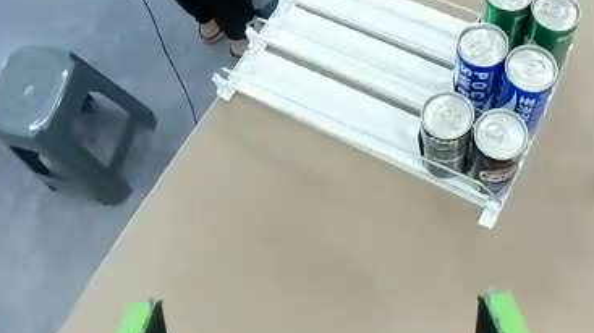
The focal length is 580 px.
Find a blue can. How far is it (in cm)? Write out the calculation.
Location: (484, 41)
Endpoints: (455, 63), (502, 71)
Size in the image = √((502 − 455)² + (71 − 63)²) = 48 px
Actual size ≈ 4.7 cm
Depth = focal length × actual size ÷ size in the image = 580 × 4.7 ÷ 48 = 56.8 cm
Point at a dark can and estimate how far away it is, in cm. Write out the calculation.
Location: (502, 133)
Endpoints: (474, 150), (524, 152)
Size in the image = √((524 − 474)² + (152 − 150)²) = 50 px
Actual size ≈ 4.8 cm
Depth = focal length × actual size ÷ size in the image = 580 × 4.8 ÷ 50 = 55.7 cm
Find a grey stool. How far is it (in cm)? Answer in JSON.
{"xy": [46, 84], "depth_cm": 140.1}
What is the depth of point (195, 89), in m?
1.827
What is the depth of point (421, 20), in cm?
74.1
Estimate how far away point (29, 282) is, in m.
1.603
